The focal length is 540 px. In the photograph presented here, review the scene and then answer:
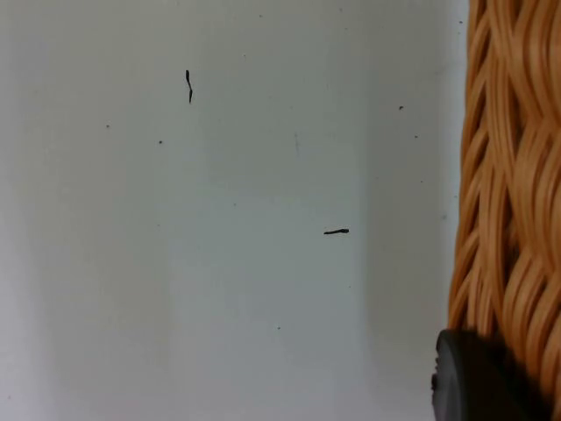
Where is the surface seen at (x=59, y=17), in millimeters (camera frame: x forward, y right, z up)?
(211, -88, 79)

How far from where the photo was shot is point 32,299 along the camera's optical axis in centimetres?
22.3

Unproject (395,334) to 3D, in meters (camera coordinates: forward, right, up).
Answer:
(0.292, 0.060, -0.062)

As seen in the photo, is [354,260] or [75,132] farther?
[354,260]

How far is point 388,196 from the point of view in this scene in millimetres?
274

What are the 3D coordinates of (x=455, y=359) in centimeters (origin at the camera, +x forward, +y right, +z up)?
(10.5, 3.3, -2.7)

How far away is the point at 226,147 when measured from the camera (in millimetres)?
240

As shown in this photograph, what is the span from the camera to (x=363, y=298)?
28.0 centimetres

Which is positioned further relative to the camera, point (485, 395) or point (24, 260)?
point (24, 260)

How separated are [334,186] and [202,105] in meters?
0.074

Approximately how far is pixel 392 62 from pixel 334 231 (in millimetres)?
86

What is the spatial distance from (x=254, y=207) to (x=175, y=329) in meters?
0.067

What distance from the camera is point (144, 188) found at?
0.232m

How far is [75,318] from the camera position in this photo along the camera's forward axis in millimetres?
230

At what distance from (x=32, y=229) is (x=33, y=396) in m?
0.071

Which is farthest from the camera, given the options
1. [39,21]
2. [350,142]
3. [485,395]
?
[350,142]

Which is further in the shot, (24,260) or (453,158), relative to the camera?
(453,158)

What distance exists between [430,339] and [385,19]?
171 mm

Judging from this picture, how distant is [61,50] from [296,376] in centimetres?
18.4

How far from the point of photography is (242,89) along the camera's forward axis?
0.238 m

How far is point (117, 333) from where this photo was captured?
238mm

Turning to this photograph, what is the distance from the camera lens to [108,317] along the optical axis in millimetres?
235

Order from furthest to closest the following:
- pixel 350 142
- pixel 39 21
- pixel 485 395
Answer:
pixel 350 142 > pixel 39 21 > pixel 485 395
